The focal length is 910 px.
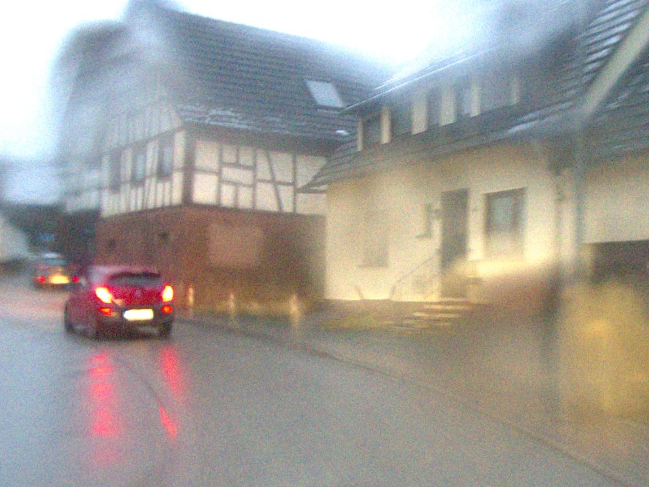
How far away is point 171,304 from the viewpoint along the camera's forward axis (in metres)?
18.3

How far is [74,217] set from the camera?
140 feet

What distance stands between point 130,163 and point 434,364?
17.8 m

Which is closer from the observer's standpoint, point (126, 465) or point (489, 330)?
point (126, 465)

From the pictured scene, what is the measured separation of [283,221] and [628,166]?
44.9ft

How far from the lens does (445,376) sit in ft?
42.1

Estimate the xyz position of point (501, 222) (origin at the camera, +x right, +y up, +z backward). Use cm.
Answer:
(373, 42, -1910)

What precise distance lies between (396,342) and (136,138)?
14.6m

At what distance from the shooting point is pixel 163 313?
18.2 metres

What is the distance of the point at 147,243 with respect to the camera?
2834cm

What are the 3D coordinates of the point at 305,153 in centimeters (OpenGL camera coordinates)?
(-55, 260, -2787)

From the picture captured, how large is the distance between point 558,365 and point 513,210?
560cm

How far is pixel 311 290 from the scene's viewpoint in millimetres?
27462

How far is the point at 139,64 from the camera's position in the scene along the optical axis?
2940 cm

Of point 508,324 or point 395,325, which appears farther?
point 395,325

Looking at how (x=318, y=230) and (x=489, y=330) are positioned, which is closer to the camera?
(x=489, y=330)

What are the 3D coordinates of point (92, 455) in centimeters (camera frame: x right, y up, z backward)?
(-197, -172, -790)

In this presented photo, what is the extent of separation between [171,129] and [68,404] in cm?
1714

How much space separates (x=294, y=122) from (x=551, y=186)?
41.1 feet

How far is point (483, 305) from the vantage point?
61.9 feet

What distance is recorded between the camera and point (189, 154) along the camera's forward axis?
86.1 feet

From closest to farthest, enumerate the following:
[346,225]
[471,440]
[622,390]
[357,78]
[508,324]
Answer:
1. [471,440]
2. [622,390]
3. [508,324]
4. [346,225]
5. [357,78]

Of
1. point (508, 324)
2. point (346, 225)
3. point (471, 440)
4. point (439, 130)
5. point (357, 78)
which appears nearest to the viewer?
point (471, 440)
